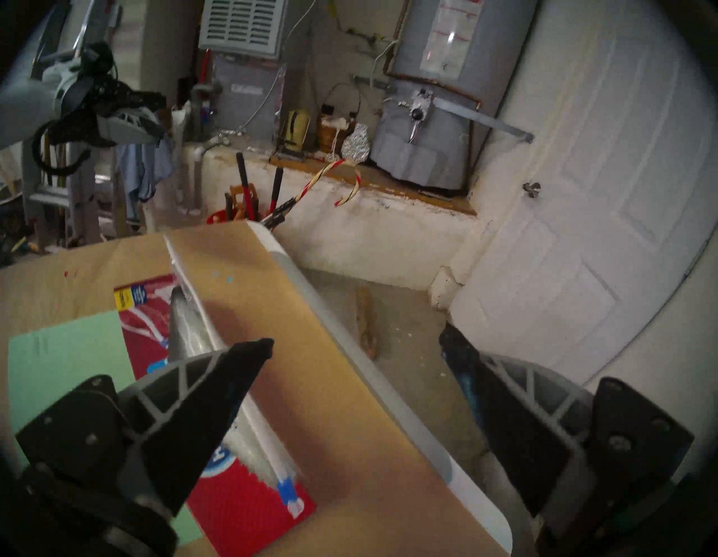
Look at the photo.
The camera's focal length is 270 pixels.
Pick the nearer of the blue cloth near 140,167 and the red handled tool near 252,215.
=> the blue cloth
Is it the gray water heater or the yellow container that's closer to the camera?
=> the gray water heater
